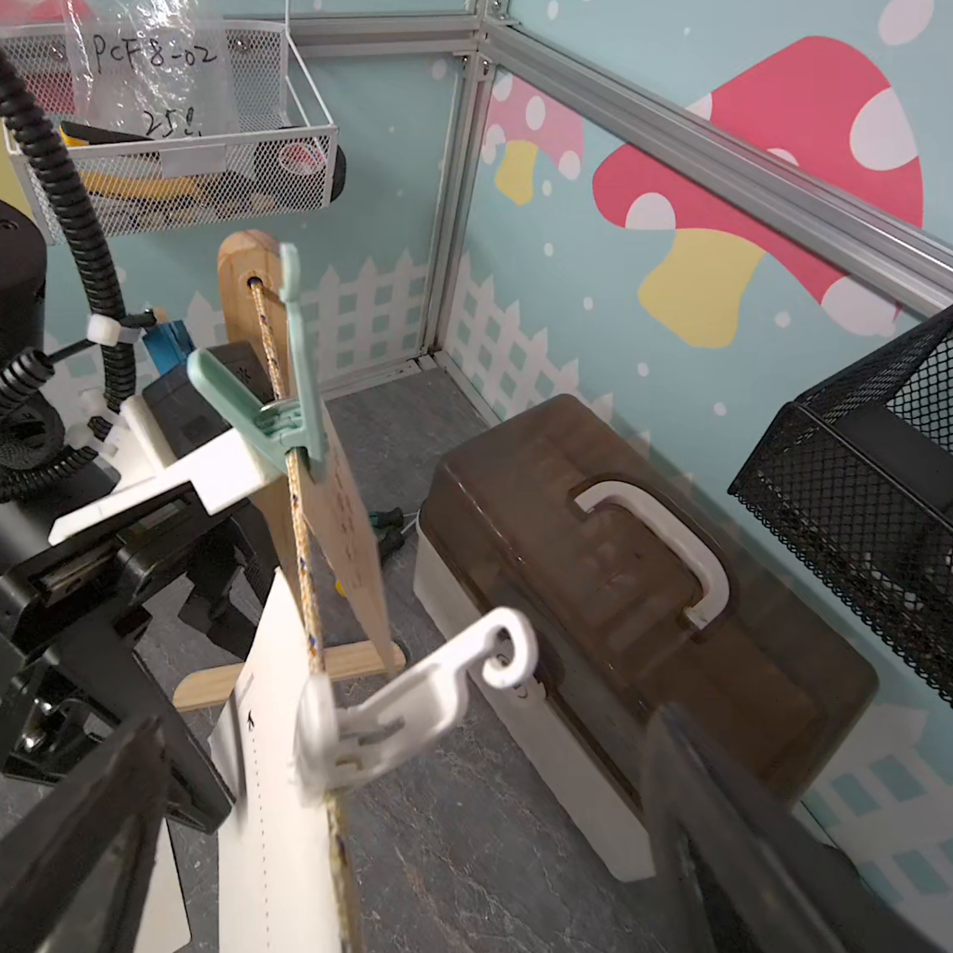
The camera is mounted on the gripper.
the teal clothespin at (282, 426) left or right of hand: Left.
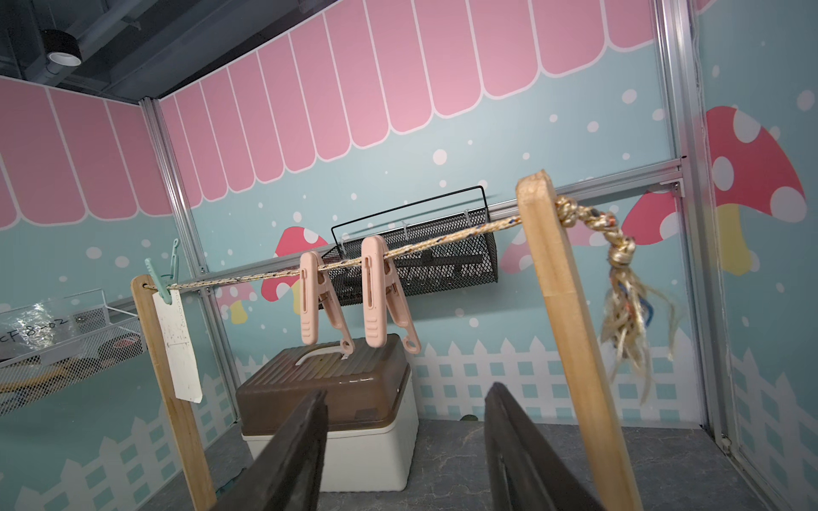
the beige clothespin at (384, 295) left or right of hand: Left.
